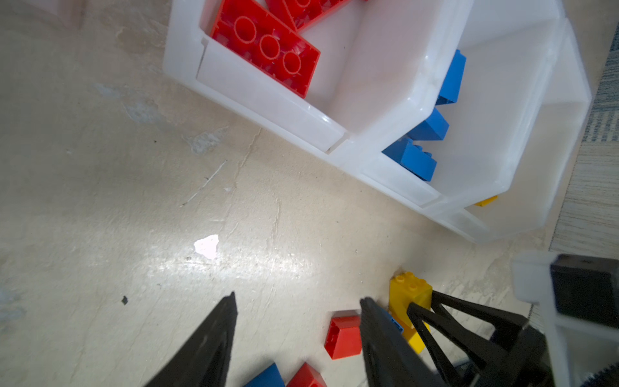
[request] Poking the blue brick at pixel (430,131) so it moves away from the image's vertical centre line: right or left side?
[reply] left
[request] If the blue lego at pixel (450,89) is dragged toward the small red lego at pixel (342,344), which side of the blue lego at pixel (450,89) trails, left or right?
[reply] right
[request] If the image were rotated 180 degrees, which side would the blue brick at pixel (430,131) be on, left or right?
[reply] left
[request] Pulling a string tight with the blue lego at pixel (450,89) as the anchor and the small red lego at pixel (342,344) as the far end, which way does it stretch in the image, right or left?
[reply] left
